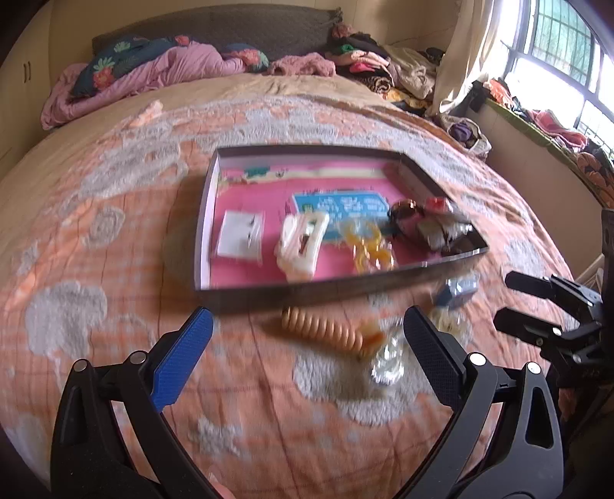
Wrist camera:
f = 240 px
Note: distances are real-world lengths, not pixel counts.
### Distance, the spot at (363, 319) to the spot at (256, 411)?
11 cm.

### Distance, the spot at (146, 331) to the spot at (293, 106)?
64 cm.

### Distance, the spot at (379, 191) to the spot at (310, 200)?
11 cm.

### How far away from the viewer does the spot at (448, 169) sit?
44 cm.

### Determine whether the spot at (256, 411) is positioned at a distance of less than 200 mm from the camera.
Yes.

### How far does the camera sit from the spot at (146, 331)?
15 cm.

